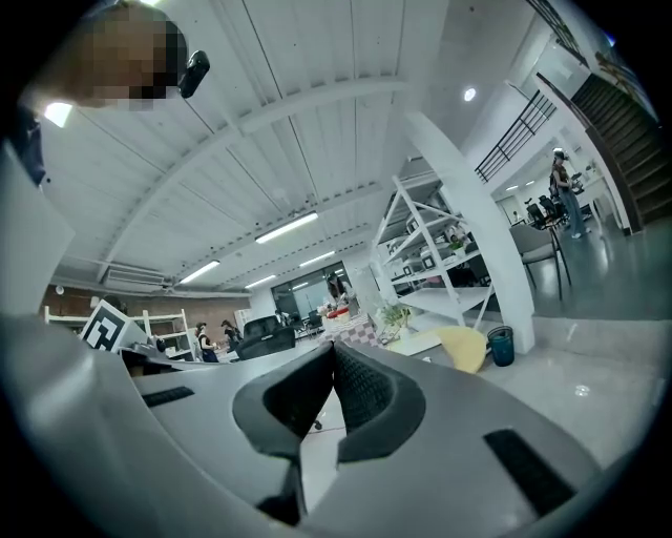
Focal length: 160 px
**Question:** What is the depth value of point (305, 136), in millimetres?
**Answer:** 1533 mm.

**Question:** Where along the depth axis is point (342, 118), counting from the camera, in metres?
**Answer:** Estimated at 1.447 m.

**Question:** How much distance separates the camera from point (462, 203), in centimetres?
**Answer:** 119.4 cm from the camera.

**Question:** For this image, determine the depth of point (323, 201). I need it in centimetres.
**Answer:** Roughly 294.2 cm from the viewpoint.

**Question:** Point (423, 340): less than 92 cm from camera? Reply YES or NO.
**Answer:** YES

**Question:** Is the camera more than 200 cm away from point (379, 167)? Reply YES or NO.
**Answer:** YES

